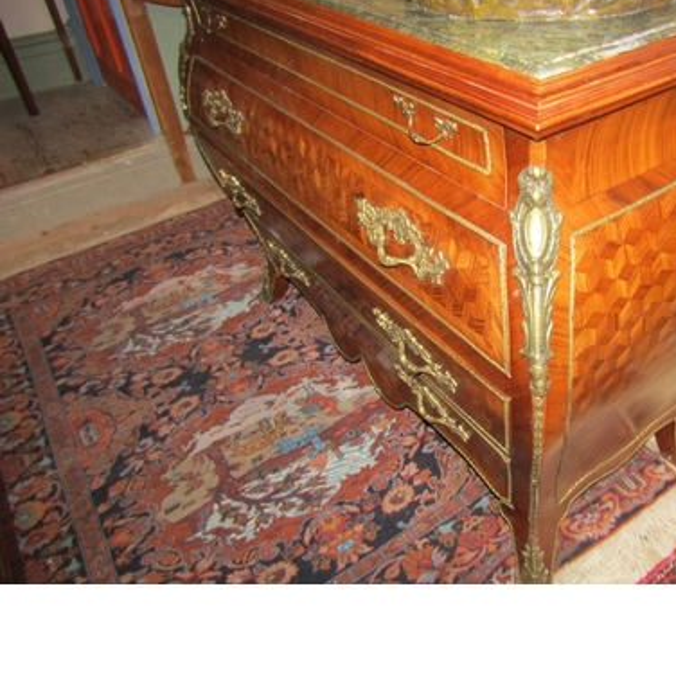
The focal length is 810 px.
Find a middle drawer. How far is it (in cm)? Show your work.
Location: (373, 207)
Edges: (193, 74), (506, 308)
Size in the image = sqrt((506 - 193)**2 + (308 - 74)**2) = 391 px
True size ~ 77.5 cm
Depth = focal length * true size / size in the image = 810 * 77.5 / 391 = 160.5 cm
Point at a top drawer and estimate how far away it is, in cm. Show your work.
Location: (362, 101)
Edges: (196, 22), (502, 169)
Size in the image = sqrt((502 - 196)**2 + (169 - 22)**2) = 339 px
True size ~ 63.5 cm
Depth = focal length * true size / size in the image = 810 * 63.5 / 339 = 151.7 cm
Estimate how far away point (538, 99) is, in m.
1.14
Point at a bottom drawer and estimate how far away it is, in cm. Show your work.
Location: (380, 337)
Edges: (204, 150), (509, 498)
Size in the image = sqrt((509 - 204)**2 + (498 - 150)**2) = 463 px
True size ~ 103.2 cm
Depth = focal length * true size / size in the image = 810 * 103.2 / 463 = 180.5 cm
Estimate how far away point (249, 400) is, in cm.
247.0
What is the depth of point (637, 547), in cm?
194.5
